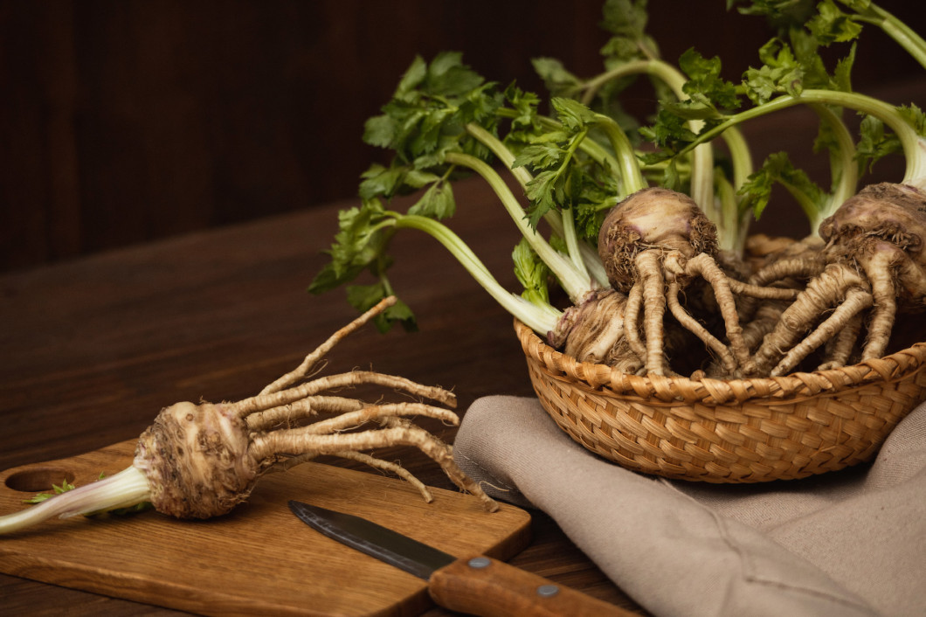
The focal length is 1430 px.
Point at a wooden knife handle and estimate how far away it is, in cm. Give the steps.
Location: (509, 591)
Opposite edges: (430, 580), (635, 613)
Size in the image = √((635 − 430)² + (613 − 580)²) = 208 px
True size ≈ 12.1 cm
Distance from the camera = focal length × true size ÷ size in the image = 1430 × 12.1 ÷ 208 = 83.2 cm
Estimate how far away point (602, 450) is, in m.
0.953
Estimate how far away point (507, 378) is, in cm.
118.7
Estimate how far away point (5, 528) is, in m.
0.926
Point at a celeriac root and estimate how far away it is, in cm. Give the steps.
Location: (665, 271)
Opposite edges: (624, 200), (735, 374)
Size in the image = √((735 − 624)² + (374 − 200)²) = 206 px
True size ≈ 14.3 cm
Distance from the camera = focal length × true size ÷ size in the image = 1430 × 14.3 ÷ 206 = 99.3 cm
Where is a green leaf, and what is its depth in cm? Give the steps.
Location: (787, 180)
Opposite edges: (743, 183), (826, 194)
Size in the image = √((826 − 743)² + (194 − 183)²) = 84 px
True size ≈ 6.5 cm
Distance from the camera = focal length × true size ÷ size in the image = 1430 × 6.5 ÷ 84 = 110.7 cm
